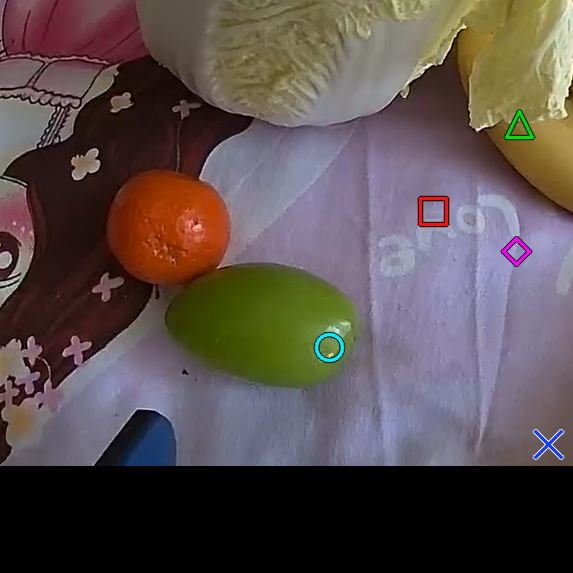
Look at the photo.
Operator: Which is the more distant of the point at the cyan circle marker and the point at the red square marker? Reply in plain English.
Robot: The point at the red square marker is further.
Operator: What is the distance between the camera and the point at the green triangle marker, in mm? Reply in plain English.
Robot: The camera is 164 millimeters from the point at the green triangle marker.
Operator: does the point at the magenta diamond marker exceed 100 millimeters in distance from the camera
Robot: yes
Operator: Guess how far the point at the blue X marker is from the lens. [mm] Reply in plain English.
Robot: Roughly 150 millimeters.
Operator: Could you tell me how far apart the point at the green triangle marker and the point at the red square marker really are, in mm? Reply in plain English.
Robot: About 43 millimeters apart.
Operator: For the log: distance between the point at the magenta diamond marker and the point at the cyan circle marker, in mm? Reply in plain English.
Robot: approx 82 millimeters
